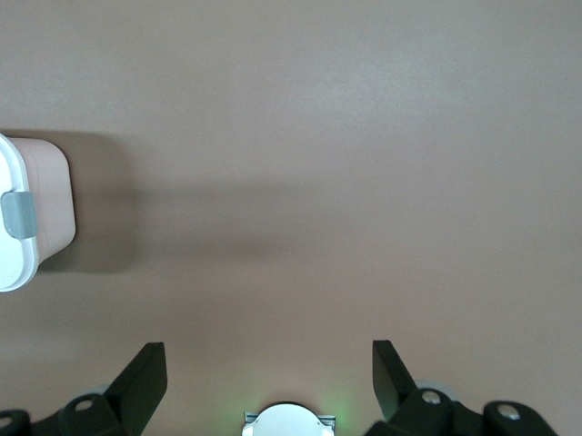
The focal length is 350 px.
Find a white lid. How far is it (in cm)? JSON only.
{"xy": [19, 252], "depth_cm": 47.0}
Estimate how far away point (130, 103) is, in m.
0.577
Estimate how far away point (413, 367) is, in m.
0.674
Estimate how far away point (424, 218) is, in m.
0.602
